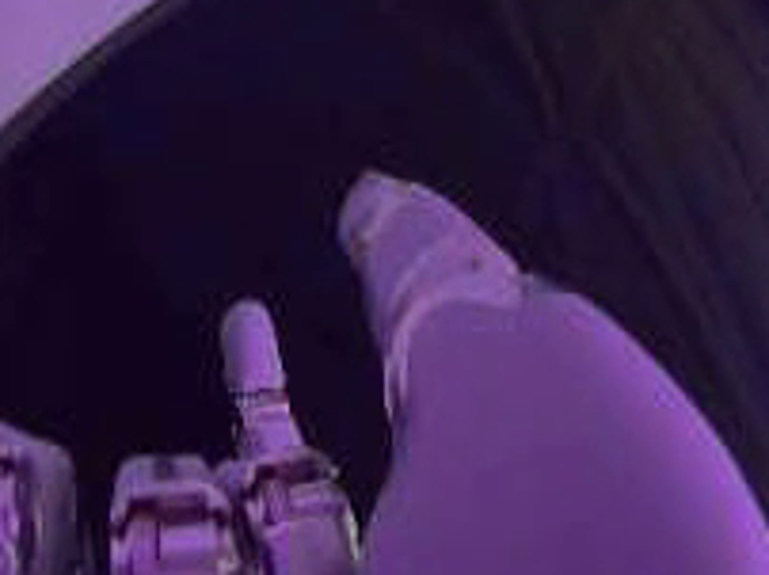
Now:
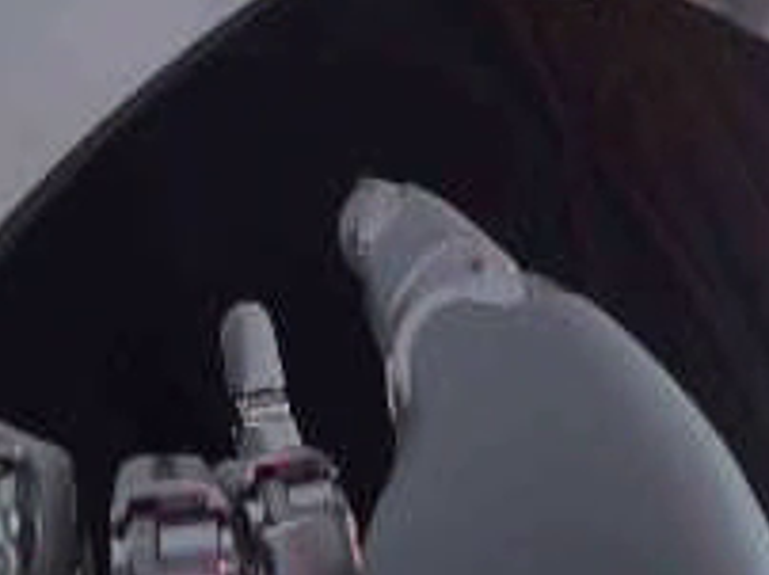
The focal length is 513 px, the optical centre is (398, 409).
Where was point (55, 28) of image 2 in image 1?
out of view
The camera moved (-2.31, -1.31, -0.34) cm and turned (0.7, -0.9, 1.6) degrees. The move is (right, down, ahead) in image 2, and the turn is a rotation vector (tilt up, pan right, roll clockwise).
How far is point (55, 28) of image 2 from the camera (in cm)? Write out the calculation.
Match in image 1: out of view, so can't triangulate
Estimated depth ≈ 13.2 cm
